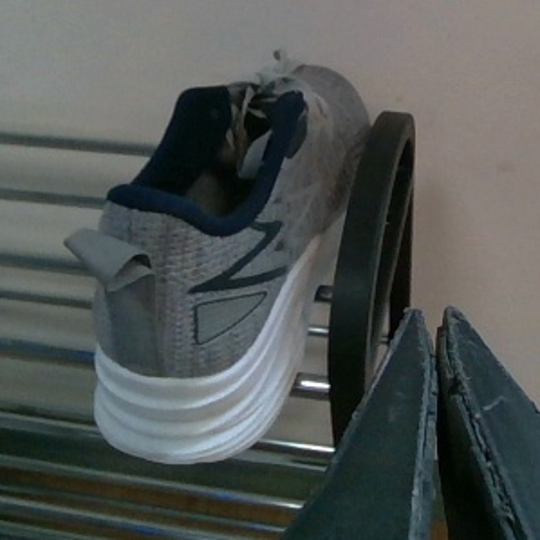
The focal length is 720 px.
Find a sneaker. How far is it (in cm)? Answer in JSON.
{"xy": [223, 259], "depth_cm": 26.3}
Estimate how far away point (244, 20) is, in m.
0.453
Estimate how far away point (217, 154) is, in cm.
32.9
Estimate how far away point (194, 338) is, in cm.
25.9
